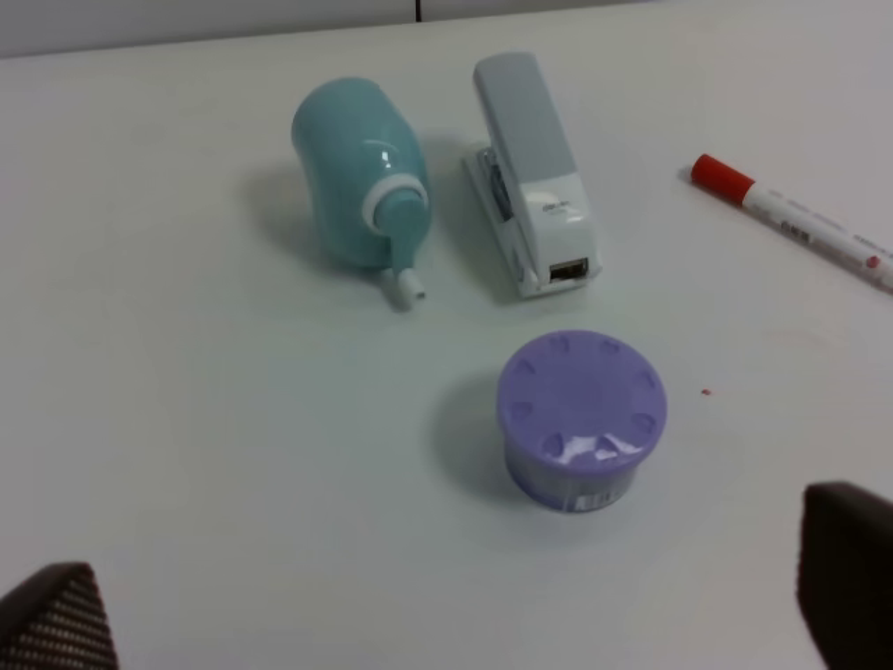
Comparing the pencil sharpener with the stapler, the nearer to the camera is the pencil sharpener.
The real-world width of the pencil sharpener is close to 69 mm.
